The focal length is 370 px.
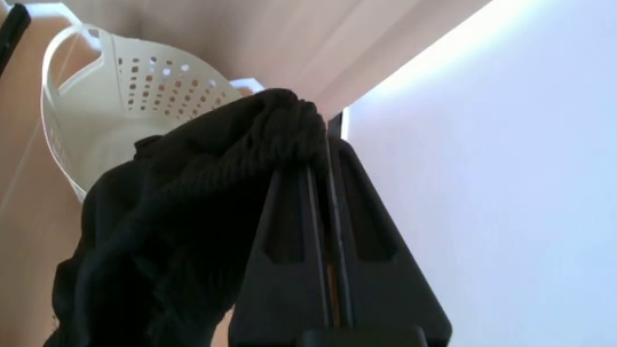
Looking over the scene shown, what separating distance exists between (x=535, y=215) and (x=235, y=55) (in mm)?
785

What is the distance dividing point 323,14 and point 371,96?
1.061 feet

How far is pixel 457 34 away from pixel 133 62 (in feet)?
2.347

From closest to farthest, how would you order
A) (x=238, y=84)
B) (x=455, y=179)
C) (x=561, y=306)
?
(x=561, y=306), (x=455, y=179), (x=238, y=84)

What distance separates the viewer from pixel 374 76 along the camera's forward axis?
40.66 inches

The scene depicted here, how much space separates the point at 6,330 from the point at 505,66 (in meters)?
1.117

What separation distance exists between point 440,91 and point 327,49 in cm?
30.0

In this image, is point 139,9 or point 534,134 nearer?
point 534,134

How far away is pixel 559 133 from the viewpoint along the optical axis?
1.989ft

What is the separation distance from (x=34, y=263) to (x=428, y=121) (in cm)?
92.9

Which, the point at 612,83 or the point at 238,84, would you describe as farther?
the point at 238,84

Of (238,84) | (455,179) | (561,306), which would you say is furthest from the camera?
(238,84)

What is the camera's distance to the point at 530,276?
23.10 inches

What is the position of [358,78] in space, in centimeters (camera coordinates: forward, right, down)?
(105.5, 14.2, -27.1)

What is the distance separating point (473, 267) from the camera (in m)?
0.674

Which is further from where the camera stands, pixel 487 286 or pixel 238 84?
pixel 238 84

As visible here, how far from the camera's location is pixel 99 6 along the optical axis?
0.850 meters

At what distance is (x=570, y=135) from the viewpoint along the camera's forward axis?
59.1 centimetres

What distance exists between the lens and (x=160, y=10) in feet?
2.823

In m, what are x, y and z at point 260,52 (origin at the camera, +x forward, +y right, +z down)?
(0.979, -0.129, -0.326)

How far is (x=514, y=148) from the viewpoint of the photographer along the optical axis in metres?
0.665

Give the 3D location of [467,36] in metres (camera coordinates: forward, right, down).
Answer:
(0.824, 0.350, -0.303)

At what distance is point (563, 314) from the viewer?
536mm
